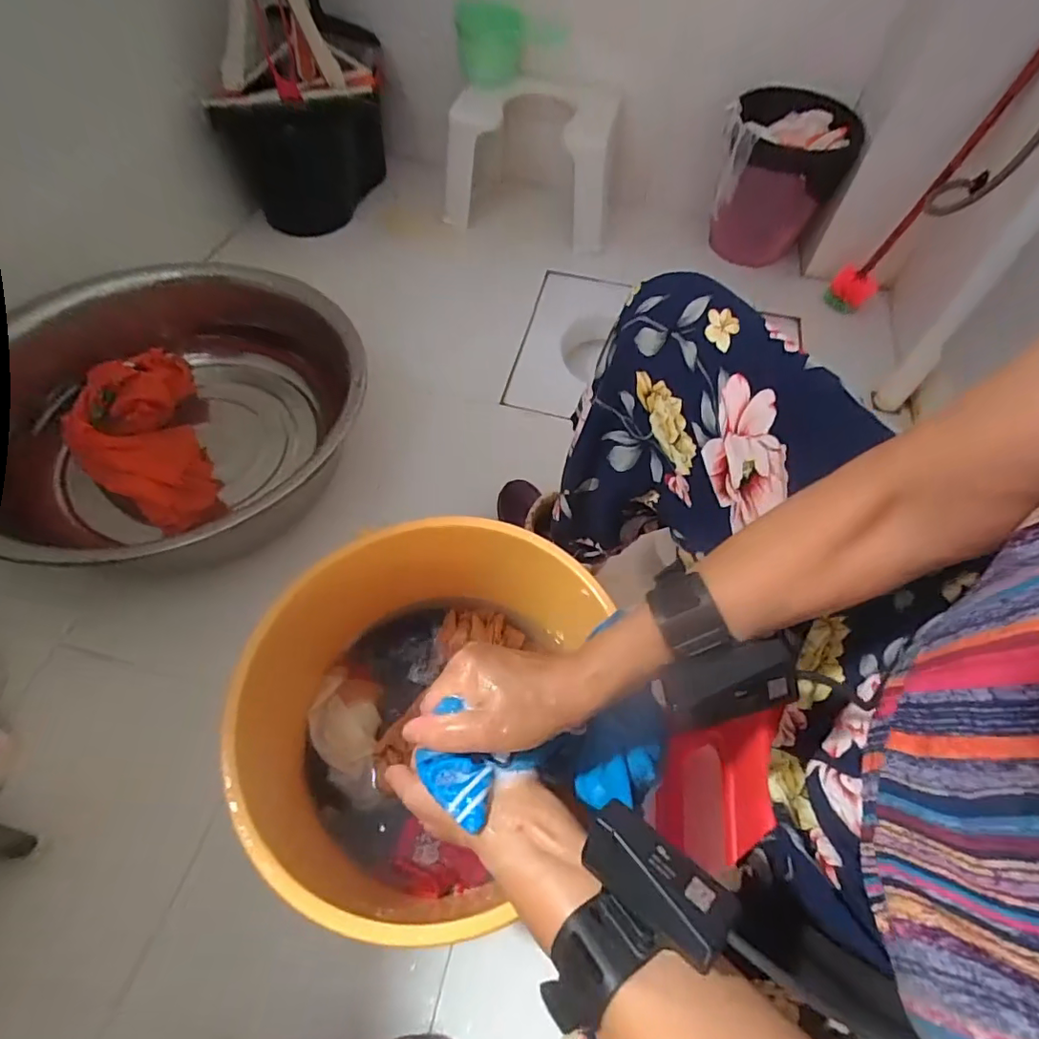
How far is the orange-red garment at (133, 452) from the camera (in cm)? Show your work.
Endpoints: (128, 357), (171, 535)
Real size ≈ 28.2 cm
Size in the image = √((171 − 128)² + (535 − 357)²) = 183 px
Focal length ≈ 550 px
Depth = focal length × real size / size in the image = 550 × 28.2 / 183 = 84.8 cm
